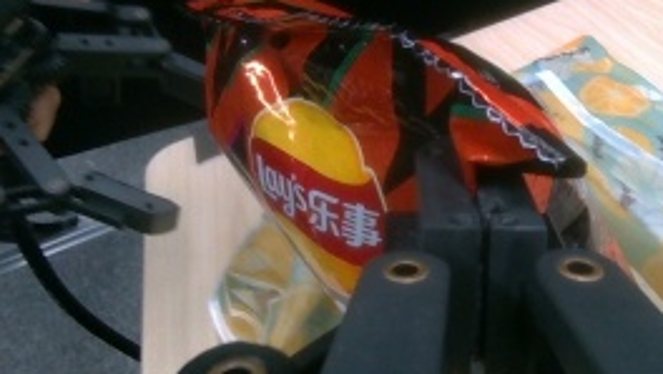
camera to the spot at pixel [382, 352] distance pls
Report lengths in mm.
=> It's roughly 58 millimeters from the lens.
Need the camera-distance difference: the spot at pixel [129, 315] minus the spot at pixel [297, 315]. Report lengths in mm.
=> Something like 914 millimeters.
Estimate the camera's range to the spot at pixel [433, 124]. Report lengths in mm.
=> The depth is 104 millimeters.
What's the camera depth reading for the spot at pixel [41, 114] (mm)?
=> Roughly 260 millimeters.
